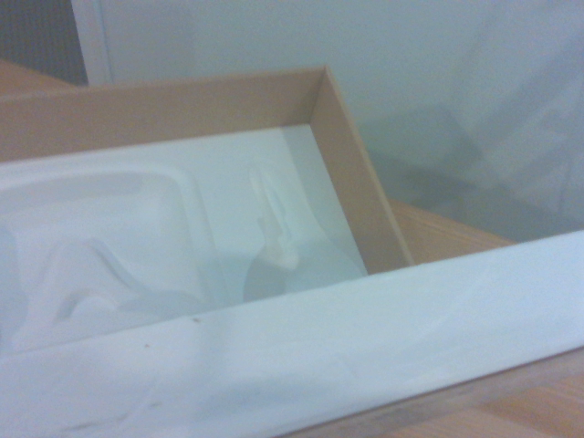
Can you see the white moulded insert? Write 1 for yes and 0 for no.
Answer:
1
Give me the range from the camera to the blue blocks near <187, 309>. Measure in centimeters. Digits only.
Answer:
can't see any blue blocks
